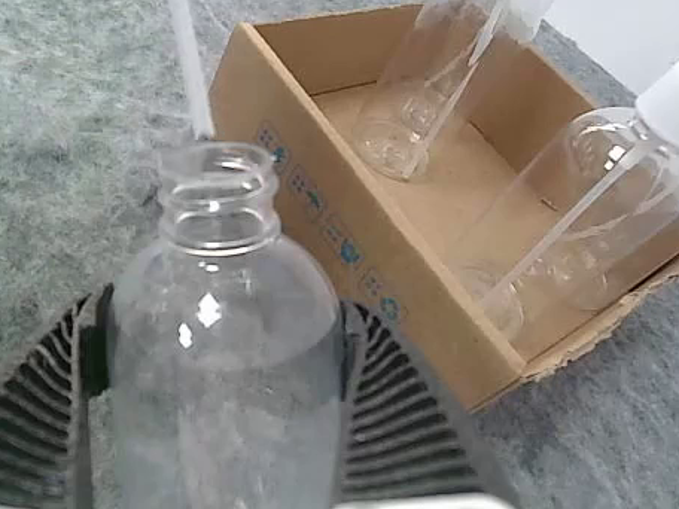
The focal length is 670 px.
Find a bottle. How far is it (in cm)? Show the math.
Position in the image: (225, 332)
Edges: (109, 337), (341, 337)
Size in pixels = 341 - 109 = 232 px
Physical size ≈ 4.1 cm
Distance from the camera = focal length × physical size / size in pixels = 670 × 4.1 / 232 = 11.8 cm
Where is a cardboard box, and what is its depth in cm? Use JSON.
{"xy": [308, 64], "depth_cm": 31.8}
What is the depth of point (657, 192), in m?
0.204
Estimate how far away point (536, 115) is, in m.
0.339
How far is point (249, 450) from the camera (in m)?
0.111
